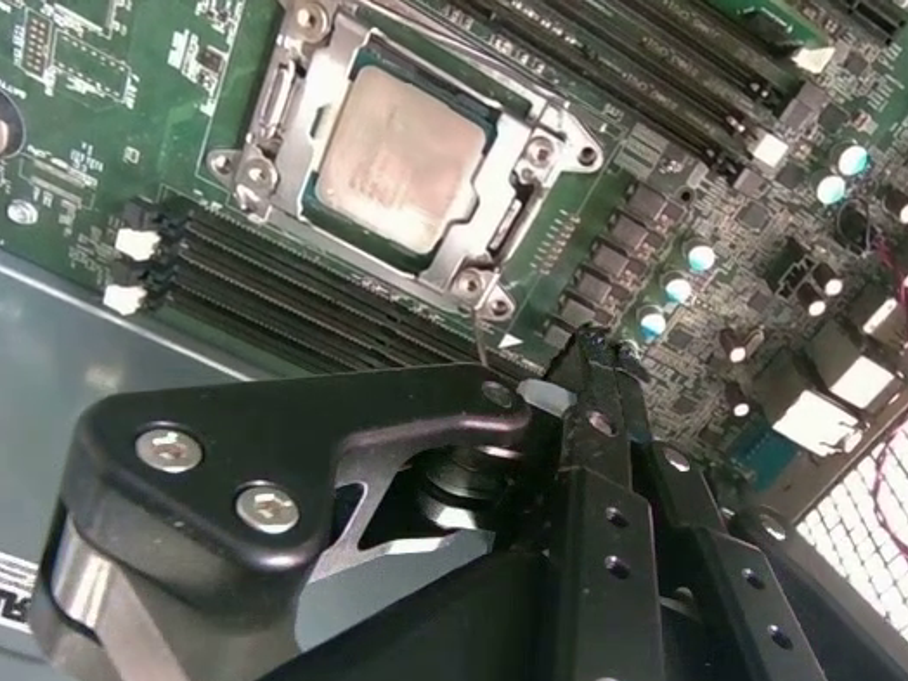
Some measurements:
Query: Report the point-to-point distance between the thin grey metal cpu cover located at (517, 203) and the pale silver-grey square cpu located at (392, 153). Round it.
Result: 4 cm
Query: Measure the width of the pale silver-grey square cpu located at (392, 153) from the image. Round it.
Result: 4 cm
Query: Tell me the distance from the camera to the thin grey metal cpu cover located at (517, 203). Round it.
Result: 20 cm
